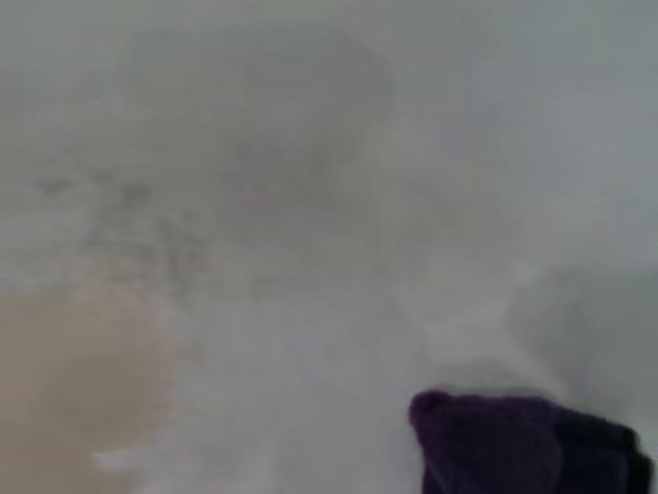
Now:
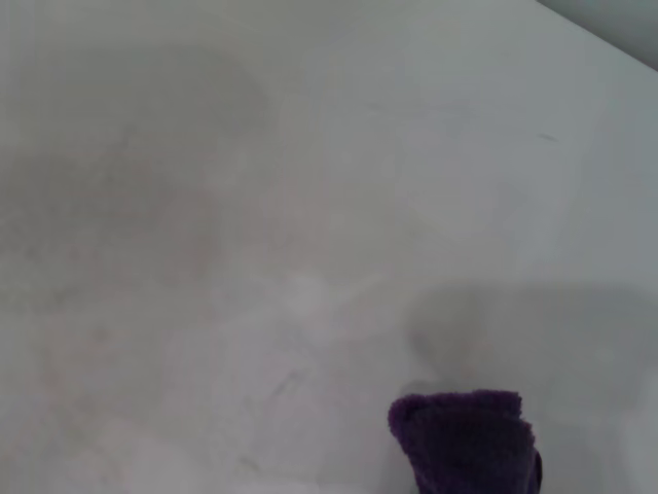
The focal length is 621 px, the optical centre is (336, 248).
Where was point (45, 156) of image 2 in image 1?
[251, 135]
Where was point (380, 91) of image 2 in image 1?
[602, 57]
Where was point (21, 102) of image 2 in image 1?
[224, 80]
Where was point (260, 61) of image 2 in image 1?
[465, 29]
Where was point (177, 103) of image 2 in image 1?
[378, 77]
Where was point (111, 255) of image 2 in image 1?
[320, 238]
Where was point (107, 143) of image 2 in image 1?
[310, 121]
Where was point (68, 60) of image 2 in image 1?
[268, 35]
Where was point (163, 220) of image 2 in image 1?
[369, 202]
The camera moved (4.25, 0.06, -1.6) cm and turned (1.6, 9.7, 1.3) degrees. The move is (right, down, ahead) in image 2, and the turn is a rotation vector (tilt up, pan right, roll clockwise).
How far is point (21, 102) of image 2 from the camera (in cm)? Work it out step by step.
Same point in image 1: (224, 80)
Lens distortion: small
With the camera's turn undone = (224, 80) rotated by (-1.6, -9.7, -1.3) degrees = (108, 95)
Disparity in x = 108 − 21 = 87 px
Pixels from centre = 108 − 336 = -228 px
Depth = (focal length × move right − pixels from centre × move ahead) ÷ disparity = (621 × 4.25 − (-228) × (-1.6)) ÷ 87 = (2639.25 − 364.8) ÷ 87 = 2274.45 ÷ 87 = 26.1 cm
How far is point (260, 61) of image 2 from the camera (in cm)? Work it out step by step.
Same point in image 1: (465, 29)
Lens distortion: small
With the camera's turn undone = (465, 29) rotated by (-1.6, -9.7, -1.3) degrees = (353, 51)
Disparity in x = 353 − 260 = 93 px
Pixels from centre = 353 − 336 = 17 px
Depth = (focal length × move right − pixels from centre × move ahead) ÷ disparity = (621 × 4.25 − 17 × (-1.6)) ÷ 93 = (2639.25 − (-27.2)) ÷ 93 = 2666.45 ÷ 93 = 28.7 cm
